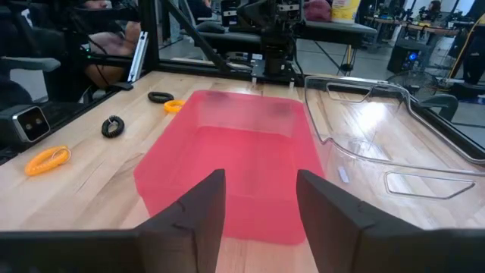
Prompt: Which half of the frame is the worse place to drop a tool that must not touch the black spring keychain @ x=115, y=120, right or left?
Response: Left

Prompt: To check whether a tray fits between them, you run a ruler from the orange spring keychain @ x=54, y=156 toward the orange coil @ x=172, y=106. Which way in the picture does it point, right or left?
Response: Right

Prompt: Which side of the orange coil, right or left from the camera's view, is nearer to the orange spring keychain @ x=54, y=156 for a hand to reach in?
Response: Left

